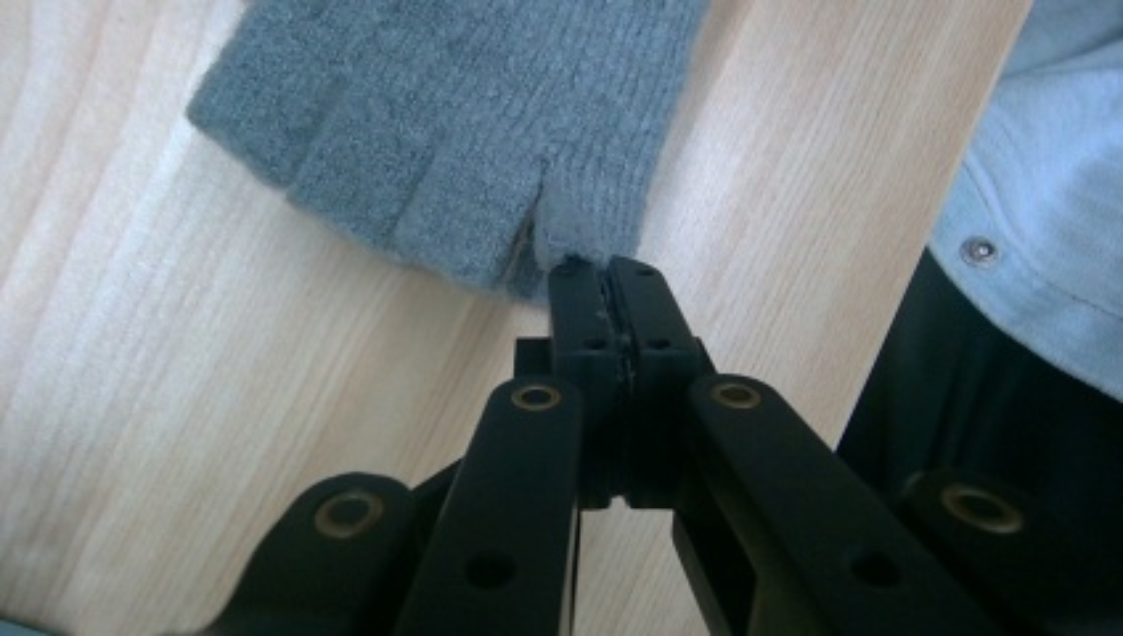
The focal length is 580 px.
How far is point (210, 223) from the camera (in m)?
0.142
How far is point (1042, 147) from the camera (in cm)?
19.3
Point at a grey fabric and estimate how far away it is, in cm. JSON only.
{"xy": [451, 123], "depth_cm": 12.4}
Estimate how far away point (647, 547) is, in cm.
16.2
